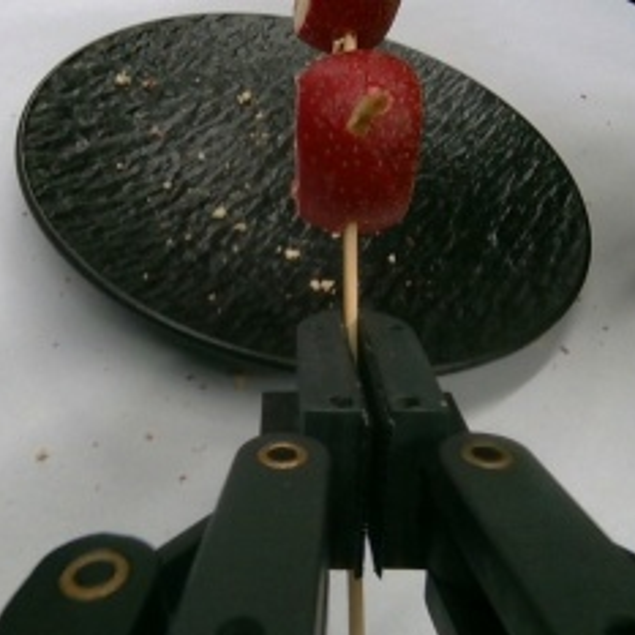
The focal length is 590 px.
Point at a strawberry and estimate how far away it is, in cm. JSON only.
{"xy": [358, 88], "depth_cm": 9.1}
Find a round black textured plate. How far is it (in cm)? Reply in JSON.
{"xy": [153, 140], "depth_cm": 22.4}
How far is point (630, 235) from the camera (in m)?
0.259
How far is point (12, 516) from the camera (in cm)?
14.0
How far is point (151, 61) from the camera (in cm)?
24.7
